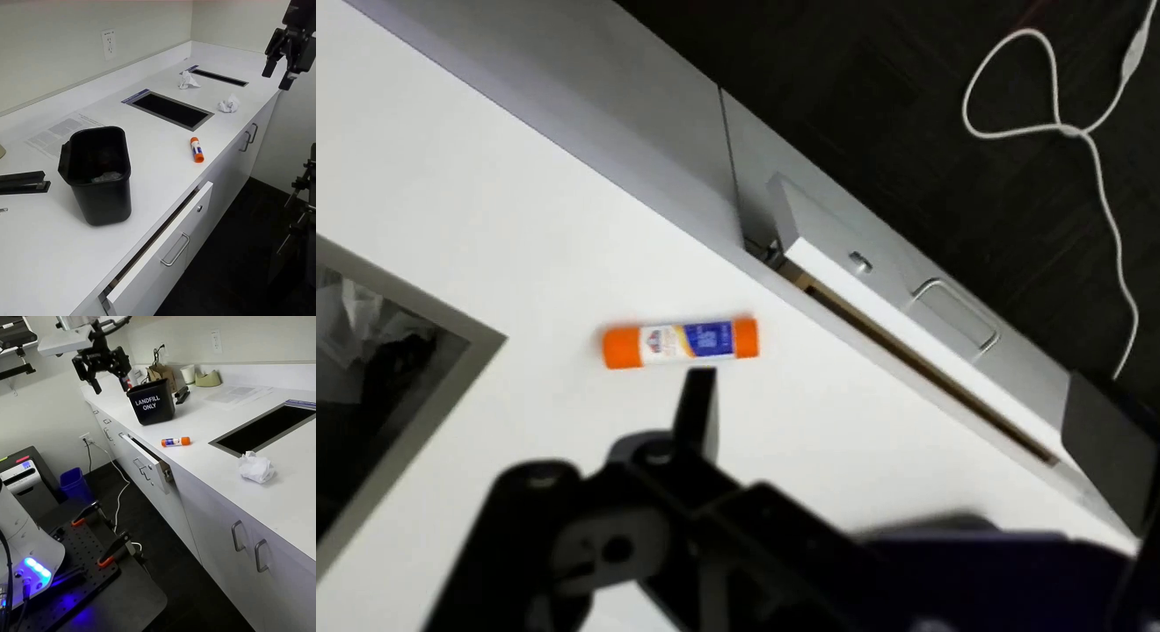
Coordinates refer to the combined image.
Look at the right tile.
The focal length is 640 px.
(1) distance the drawer at column 930, row 328 and the orange glue stick at column 680, row 342
Answer in m. Reply in plain English.
Solution: Between the drawer at column 930, row 328 and the orange glue stick at column 680, row 342, the distance is 0.24m.
(2) distance the point at column 919, row 140 and the point at column 1007, row 316
Answer in m. Reply in plain English.
Solution: Between the point at column 919, row 140 and the point at column 1007, row 316, the distance is 0.54m.
(3) distance the point at column 844, row 84 and the point at column 1075, row 217
Answer in m. Reply in plain English.
Solution: Between the point at column 844, row 84 and the point at column 1075, row 217, the distance is 0.65m.
(4) distance the point at column 1140, row 177 and the point at column 1023, row 124
Answer in m. Reply in plain English.
Solution: Between the point at column 1140, row 177 and the point at column 1023, row 124, the distance is 0.34m.
(5) The point at column 919, row 140 and the drawer at column 930, row 328: which of them is farther from the lens? Reply in plain English.
Solution: In terms of distance to the camera, between the point at column 919, row 140 and the drawer at column 930, row 328 the larger belongs to the point at column 919, row 140.
(6) depth from camera for the orange glue stick at column 680, row 342
Answer in m. Reply in plain English.
Solution: Relative to the camera, the orange glue stick at column 680, row 342 sits at a depth of 0.44m.
(7) which of the point at column 1140, row 177 and the point at column 488, row 31 does the camera see from farther away
Reply in plain English.
Solution: As for the point at column 1140, row 177 and the point at column 488, row 31, the farther away is the point at column 1140, row 177.
(8) Estimate the camera's range to the point at column 844, row 84. Answer in m. Reply in plain English.
Solution: The point at column 844, row 84 is at a depth of 1.29m.
